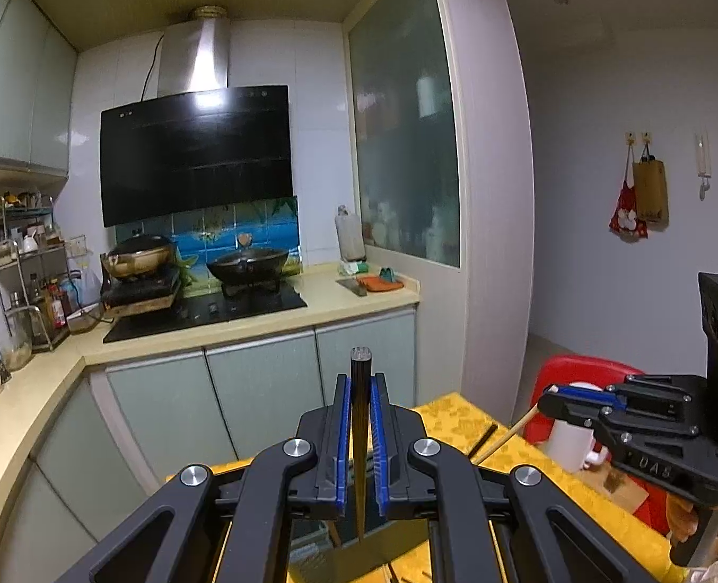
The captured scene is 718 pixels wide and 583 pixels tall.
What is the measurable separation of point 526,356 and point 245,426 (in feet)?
6.325

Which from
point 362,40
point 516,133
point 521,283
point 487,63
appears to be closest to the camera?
point 487,63

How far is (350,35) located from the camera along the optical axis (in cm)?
130.6

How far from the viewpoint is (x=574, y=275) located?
1893 mm

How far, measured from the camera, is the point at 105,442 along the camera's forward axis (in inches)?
30.26

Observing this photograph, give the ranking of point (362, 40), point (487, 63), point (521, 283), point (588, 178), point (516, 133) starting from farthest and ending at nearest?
point (588, 178) > point (362, 40) > point (521, 283) > point (516, 133) > point (487, 63)

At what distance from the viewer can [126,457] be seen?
87.4 centimetres

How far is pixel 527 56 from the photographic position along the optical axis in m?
1.714

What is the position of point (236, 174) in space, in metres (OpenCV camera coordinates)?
(-0.508, -0.493, 1.235)

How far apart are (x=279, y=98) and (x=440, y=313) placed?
1108 mm

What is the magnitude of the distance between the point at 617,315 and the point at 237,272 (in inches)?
83.98

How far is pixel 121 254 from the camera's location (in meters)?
0.887

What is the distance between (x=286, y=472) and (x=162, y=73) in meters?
1.615

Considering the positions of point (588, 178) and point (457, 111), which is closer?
point (457, 111)

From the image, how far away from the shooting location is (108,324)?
3.311 feet

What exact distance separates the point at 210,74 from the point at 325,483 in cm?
157.6

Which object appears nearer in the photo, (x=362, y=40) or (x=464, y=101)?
(x=464, y=101)

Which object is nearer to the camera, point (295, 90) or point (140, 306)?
point (140, 306)

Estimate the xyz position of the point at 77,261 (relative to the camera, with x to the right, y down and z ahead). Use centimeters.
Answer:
(-129.8, -15.7, 108.9)

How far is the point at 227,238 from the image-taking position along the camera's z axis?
1399mm

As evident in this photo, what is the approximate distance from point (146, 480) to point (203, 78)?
1.691 metres

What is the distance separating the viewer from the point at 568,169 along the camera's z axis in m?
1.751

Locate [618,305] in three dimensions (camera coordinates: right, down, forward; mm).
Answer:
(1640, 68, 1588)
